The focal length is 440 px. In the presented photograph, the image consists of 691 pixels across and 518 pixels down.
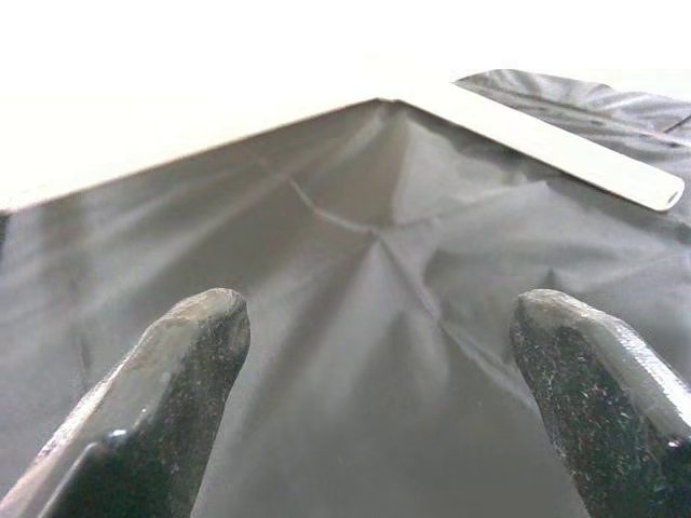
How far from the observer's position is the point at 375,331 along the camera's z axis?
0.784 feet

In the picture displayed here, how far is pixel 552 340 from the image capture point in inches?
3.25

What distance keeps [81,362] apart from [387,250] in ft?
0.64

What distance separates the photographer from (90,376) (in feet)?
0.77

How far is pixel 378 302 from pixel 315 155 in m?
0.23

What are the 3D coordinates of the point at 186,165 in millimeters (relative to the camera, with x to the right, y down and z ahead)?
(-164, -91, 443)

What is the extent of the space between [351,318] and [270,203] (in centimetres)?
16.3

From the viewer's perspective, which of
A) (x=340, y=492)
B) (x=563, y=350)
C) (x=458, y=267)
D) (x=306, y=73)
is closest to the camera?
(x=563, y=350)

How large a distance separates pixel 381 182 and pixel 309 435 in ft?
0.79

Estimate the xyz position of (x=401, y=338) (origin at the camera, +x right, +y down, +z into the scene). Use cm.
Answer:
(2.7, 4.4, 23.3)

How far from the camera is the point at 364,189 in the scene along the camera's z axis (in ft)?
1.23

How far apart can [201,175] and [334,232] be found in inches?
6.95

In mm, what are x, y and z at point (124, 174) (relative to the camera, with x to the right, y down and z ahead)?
(-224, -81, 437)

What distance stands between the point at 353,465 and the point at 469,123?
361mm

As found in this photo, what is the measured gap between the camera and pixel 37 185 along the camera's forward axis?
0.41m

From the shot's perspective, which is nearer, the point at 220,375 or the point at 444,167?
the point at 220,375

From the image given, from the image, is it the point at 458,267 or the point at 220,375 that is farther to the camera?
the point at 458,267

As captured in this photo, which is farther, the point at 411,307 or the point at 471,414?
the point at 411,307

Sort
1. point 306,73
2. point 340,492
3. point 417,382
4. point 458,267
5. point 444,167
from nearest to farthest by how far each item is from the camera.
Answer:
point 340,492 → point 417,382 → point 458,267 → point 444,167 → point 306,73

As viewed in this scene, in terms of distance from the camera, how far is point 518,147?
0.40 meters

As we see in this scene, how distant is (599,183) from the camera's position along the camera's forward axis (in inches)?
13.38

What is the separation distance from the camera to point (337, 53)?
0.50m

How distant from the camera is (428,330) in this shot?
0.24 metres
